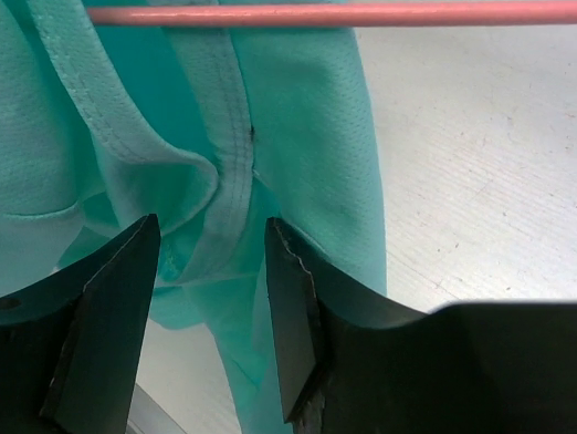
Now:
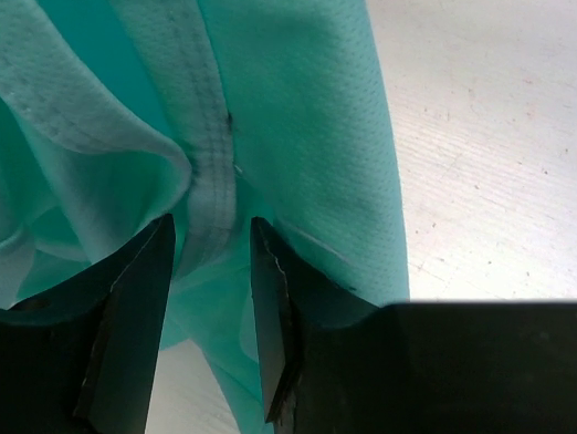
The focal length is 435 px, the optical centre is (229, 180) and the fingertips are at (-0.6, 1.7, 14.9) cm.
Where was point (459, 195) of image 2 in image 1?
[485, 219]
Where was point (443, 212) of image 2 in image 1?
[468, 234]
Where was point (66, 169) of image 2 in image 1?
[114, 167]
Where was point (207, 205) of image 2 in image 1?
[225, 204]
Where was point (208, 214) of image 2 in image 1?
[224, 212]
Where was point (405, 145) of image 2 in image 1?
[437, 166]
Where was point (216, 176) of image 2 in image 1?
[236, 178]
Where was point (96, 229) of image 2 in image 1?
[133, 216]
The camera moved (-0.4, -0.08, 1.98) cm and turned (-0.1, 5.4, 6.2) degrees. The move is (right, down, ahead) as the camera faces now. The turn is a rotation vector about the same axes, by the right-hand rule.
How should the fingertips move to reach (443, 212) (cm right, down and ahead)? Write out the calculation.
Match in image 1: (468, 234)
Lens distortion: small
Without the rotation = (468, 234) rotated by (0.1, -5.4, -6.2) degrees = (421, 208)
Disparity in x = 421 − 443 = -22 px
Pixels from centre = 421 − 229 = 192 px
Depth = (focal length × move right − pixels from centre × move ahead) / disparity = (435 × (-0.4) − 192 × 1.98) / (-22) = (-174 − 380.16) / (-22) = -554.16 / (-22) = 25.2 cm
Right of the camera ≈ 12.6 cm
Down from the camera ≈ 1.8 cm
From the fingertips = (right, down, depth) − fingertips = (12.6, 1.8, 25.2) − (-0.6, 1.7, 14.9) = (13.2, 0.1, 10.3) cm
Between the fingers? no
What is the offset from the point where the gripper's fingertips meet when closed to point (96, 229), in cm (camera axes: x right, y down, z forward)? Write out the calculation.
Match in image 1: (133, 216)
Lens distortion: small
Without the rotation = (133, 216) rotated by (0.1, -5.4, -6.2) degrees = (94, 229)
Disparity in x = 94 − 96 = -2 px, too small to triangulate
Depth ≈ 15.6 cm
Right of the camera = (x − centre x) × depth / focal length = (96 − 229) × 15.6 / 435 = -4.8 cm
Down from the camera = (y − centre y) × depth / focal length = (229 − 180) × 15.6 / 435 = 1.8 cm
From the fingertips = (right, down, depth) − fingertips = (-4.8, 1.8, 15.6) − (-0.6, 1.7, 14.9) = (-4.2, 0.1, 0.7) cm
Between the fingers? maybe
